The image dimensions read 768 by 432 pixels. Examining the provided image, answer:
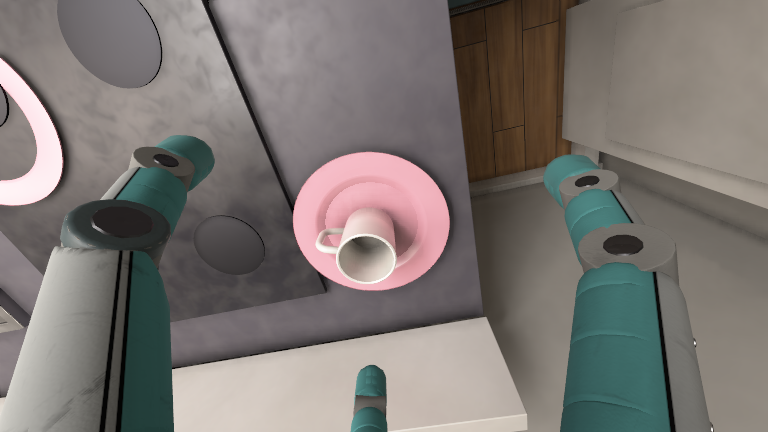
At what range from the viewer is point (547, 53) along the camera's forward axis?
1.155m

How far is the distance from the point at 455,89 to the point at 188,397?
2.398 ft

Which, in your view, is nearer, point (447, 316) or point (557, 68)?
point (447, 316)

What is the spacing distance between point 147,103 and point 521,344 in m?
0.803

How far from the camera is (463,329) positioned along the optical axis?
539 millimetres

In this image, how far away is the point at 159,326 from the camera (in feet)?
0.213

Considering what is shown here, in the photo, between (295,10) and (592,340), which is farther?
(295,10)

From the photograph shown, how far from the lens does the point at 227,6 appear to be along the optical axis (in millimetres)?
354

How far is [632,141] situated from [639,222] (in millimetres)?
1094

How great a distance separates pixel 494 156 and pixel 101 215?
56.29 inches

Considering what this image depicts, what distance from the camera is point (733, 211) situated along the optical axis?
30.72 inches

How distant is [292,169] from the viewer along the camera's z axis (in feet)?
1.465

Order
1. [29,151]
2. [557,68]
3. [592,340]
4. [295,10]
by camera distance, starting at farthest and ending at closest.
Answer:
[557,68] → [29,151] → [295,10] → [592,340]

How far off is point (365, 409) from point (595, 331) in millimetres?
151

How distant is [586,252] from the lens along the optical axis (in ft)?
0.277

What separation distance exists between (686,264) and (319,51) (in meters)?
0.966

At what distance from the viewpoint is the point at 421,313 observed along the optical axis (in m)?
0.579

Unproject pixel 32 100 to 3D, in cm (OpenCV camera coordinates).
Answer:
(-48.1, -15.8, 38.8)

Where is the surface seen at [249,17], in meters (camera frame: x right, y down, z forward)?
(-0.171, -0.252, 0.359)

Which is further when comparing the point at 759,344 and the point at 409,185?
the point at 759,344

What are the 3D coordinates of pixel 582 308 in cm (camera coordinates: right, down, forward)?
(5.2, 2.4, 7.4)

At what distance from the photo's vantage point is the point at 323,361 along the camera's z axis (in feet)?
1.805

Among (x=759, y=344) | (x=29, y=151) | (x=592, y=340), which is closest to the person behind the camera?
(x=592, y=340)
